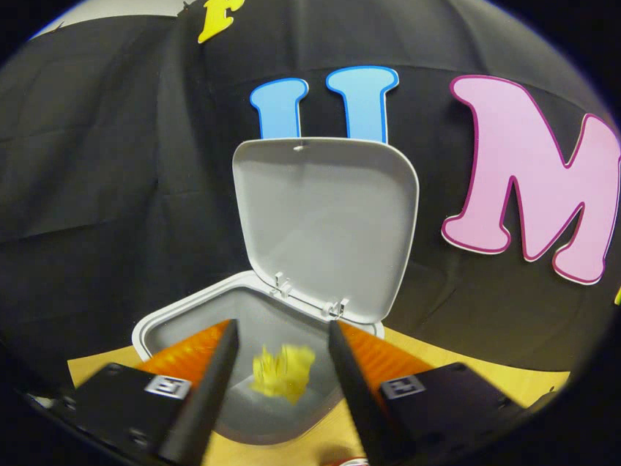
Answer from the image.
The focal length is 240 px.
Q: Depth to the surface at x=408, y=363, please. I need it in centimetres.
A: It's about 8.9 centimetres away.
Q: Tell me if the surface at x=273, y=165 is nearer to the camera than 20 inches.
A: Yes.
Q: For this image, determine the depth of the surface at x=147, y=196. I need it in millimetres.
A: It's roughly 640 millimetres from the lens.
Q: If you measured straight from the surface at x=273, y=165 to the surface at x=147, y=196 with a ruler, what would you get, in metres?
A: Just about 0.665 metres.
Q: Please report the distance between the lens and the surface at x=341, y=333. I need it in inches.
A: Roughly 5.1 inches from the viewpoint.
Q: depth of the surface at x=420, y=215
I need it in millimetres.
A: Somewhere near 356 millimetres.
